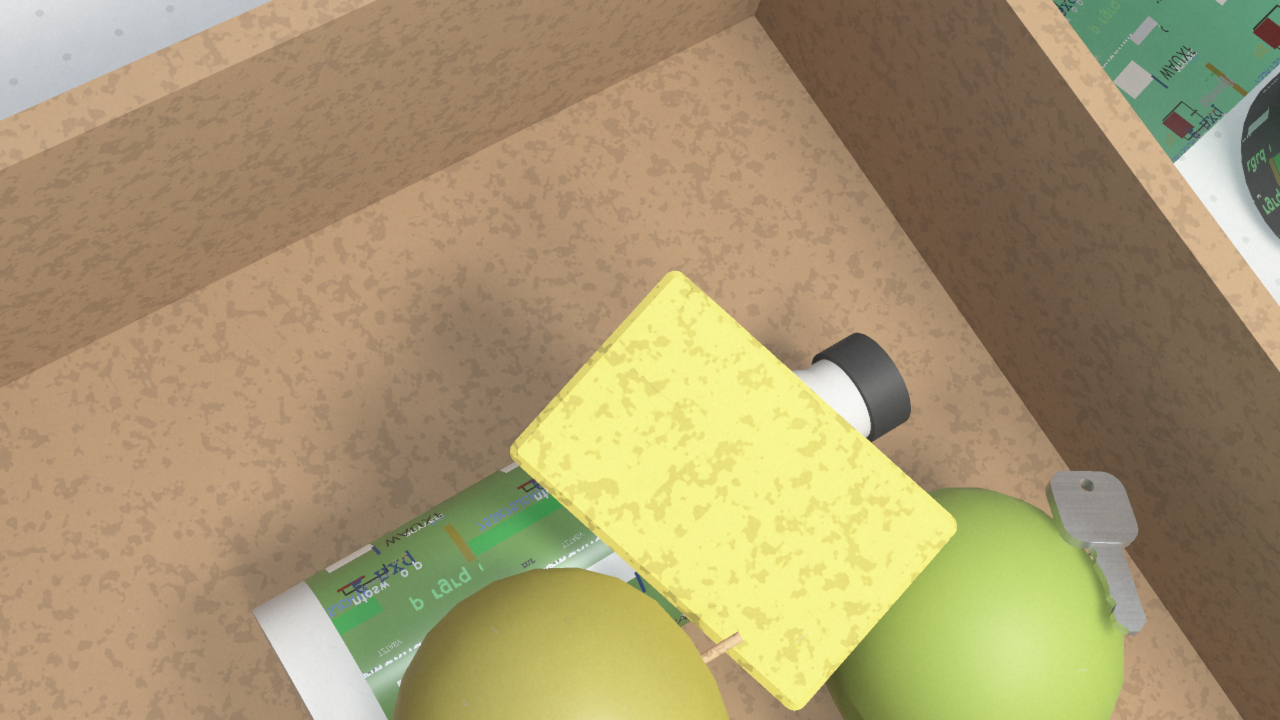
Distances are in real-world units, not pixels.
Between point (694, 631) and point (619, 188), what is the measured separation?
0.142 metres

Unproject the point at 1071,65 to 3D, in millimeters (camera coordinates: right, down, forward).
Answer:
(110, -75, 406)

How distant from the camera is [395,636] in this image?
38.9 cm

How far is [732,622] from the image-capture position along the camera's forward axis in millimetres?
377

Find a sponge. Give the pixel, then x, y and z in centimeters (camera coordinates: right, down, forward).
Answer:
(734,489), at (2.3, 3.1, 37.9)

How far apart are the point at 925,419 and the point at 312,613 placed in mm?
203

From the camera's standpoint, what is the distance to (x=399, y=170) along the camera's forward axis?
1.574 feet

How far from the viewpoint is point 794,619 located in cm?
37.8

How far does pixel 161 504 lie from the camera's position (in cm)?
45.2

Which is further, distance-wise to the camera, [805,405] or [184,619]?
[184,619]

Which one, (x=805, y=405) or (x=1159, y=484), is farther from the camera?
(x=1159, y=484)

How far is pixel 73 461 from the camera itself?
45.2 cm

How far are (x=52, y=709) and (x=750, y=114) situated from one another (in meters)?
0.278

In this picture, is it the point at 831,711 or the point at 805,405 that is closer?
the point at 805,405

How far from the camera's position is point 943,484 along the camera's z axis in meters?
0.489

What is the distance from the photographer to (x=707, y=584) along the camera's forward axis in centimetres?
37.7

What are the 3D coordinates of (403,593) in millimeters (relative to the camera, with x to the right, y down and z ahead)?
(-59, 58, 394)

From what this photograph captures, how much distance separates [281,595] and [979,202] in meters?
0.228
